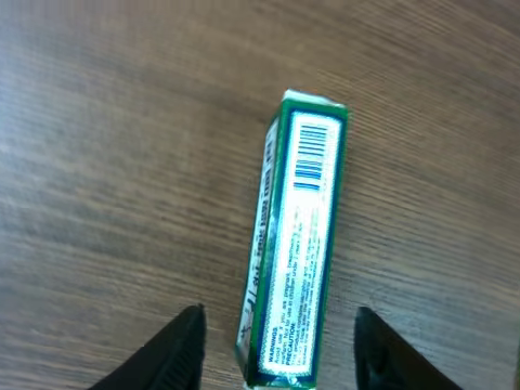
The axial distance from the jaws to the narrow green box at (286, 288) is 0.4 inches.
